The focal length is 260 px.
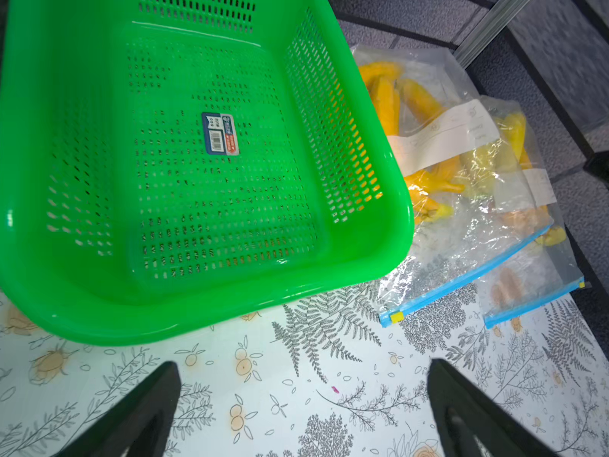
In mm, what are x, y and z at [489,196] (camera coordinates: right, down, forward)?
(230, -37, 324)

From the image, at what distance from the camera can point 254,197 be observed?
0.899 ft

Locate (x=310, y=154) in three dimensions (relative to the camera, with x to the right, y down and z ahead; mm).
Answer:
(7, -84, 311)

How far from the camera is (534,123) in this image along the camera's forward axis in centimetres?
51.8

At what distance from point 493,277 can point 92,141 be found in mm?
495

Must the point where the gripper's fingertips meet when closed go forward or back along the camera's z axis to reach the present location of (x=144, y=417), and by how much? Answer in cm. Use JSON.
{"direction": "back", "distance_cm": 2.1}

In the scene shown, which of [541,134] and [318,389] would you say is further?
[541,134]

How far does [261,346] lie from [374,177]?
0.175 m

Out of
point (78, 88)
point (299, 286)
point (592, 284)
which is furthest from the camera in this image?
point (592, 284)

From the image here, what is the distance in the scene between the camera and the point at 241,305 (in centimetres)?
14.2

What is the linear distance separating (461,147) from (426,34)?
0.381 metres

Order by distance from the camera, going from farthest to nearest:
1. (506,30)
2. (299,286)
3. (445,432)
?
(506,30) > (299,286) > (445,432)

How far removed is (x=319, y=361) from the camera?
243 millimetres

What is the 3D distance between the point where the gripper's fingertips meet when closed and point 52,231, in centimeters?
14.6

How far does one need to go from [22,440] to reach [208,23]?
1.317 ft

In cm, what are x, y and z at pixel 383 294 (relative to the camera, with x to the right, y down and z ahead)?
(8.7, 6.8, 28.8)

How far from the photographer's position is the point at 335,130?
27.7 centimetres

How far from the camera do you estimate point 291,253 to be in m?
0.269

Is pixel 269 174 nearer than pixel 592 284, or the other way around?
pixel 269 174

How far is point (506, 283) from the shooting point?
0.385 metres

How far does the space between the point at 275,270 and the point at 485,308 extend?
294mm

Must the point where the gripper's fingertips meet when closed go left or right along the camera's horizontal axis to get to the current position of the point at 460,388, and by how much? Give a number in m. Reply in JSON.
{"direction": "right", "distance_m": 0.049}

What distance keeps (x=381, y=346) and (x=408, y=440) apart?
7.9 cm

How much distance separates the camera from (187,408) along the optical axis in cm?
19.3

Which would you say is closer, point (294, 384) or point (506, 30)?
point (294, 384)

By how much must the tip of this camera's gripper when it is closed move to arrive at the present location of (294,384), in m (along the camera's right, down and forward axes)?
(-0.007, 0.078, 0.131)

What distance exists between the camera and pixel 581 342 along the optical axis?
1.314 feet
